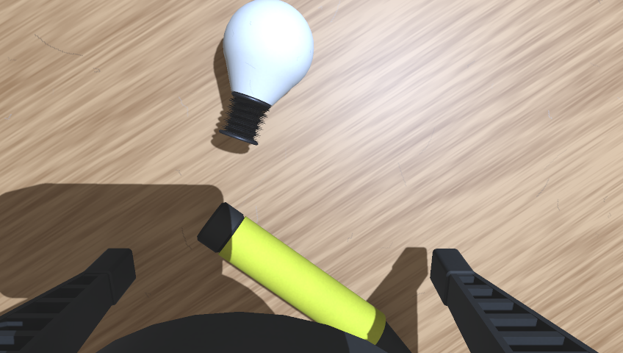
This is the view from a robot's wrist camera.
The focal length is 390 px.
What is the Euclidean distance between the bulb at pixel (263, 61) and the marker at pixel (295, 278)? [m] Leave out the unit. 0.071
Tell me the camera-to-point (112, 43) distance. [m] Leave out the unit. 0.137
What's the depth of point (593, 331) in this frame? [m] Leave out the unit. 0.160
